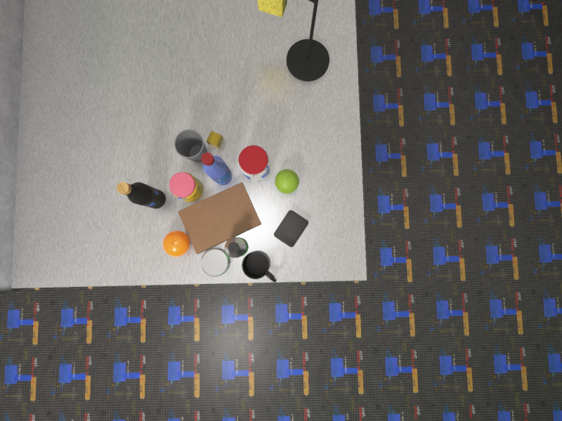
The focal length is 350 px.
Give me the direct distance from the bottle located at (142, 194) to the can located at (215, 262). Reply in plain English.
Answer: roughly 0.281 meters
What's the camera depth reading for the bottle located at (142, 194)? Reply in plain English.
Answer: Estimated at 0.932 meters.
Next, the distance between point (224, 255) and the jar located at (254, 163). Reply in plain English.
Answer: Around 0.288 meters, point to point.
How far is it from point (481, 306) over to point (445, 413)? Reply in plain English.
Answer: My estimate is 0.530 meters.
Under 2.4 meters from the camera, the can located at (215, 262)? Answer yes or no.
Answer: Yes.
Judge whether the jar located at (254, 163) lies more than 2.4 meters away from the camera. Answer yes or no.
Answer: No.
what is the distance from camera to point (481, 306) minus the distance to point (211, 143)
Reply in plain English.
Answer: Point (481, 306) sits 0.615 meters further back.
